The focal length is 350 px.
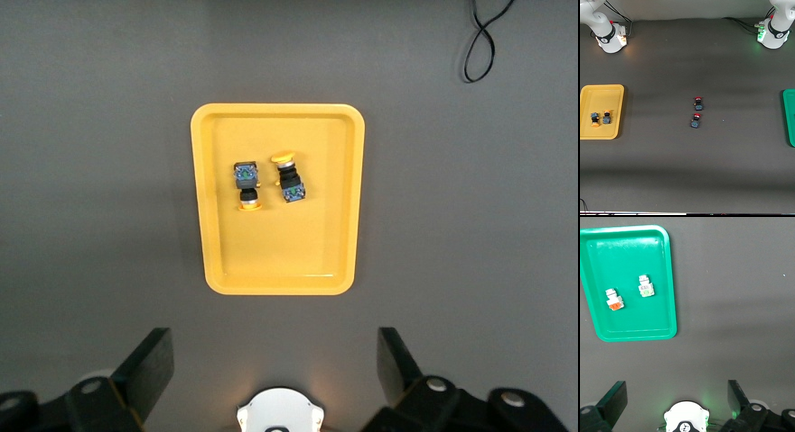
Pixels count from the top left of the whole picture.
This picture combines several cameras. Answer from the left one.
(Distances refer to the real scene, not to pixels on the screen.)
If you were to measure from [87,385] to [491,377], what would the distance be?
2.793 ft

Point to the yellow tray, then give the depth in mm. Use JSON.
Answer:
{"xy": [352, 198], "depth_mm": 574}

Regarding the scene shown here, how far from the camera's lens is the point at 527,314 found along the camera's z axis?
682 mm

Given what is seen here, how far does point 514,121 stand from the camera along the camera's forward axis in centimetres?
55.5

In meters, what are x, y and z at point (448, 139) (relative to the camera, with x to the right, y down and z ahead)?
(0.255, -0.126, 0.566)

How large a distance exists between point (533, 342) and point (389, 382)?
760mm

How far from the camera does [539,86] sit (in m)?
0.536

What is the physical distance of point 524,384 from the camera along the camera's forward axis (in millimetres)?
744

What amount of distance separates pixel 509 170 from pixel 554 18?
0.225 meters

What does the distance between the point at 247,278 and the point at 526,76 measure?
0.567 metres

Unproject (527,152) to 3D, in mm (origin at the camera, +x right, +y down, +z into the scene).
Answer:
(389, -107, 572)

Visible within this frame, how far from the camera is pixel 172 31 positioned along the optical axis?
514 millimetres

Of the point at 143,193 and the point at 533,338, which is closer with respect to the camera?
the point at 143,193

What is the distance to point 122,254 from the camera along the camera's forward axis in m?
0.644

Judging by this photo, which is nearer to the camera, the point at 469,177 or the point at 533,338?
the point at 469,177

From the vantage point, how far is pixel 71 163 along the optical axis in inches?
22.98

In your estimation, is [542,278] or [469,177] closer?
[469,177]

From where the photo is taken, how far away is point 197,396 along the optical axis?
76.3cm
